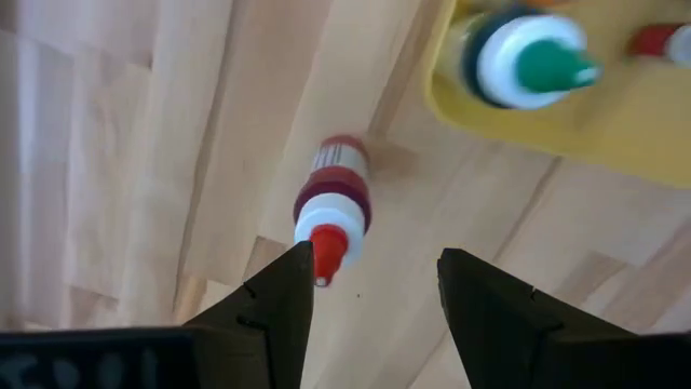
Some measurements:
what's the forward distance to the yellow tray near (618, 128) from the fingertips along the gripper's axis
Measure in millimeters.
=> 115 mm
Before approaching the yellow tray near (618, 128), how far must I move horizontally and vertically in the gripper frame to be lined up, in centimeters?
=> right 15.2 cm and up 2.4 cm
